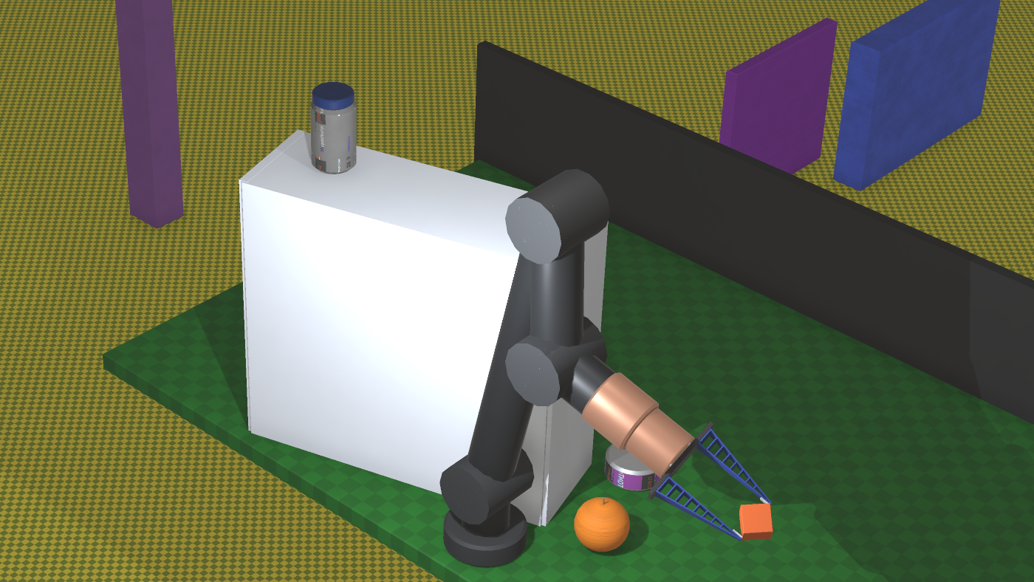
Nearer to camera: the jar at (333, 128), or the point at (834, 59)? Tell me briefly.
The jar at (333, 128) is nearer.
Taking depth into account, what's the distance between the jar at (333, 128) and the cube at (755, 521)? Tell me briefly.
Around 0.78 m.
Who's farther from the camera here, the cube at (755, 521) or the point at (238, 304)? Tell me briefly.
The point at (238, 304).
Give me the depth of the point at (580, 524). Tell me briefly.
Around 2.92 m.
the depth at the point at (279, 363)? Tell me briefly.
Looks like 3.05 m.
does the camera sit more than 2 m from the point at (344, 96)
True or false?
true
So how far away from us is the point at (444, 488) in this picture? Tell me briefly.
About 2.89 m from the camera.
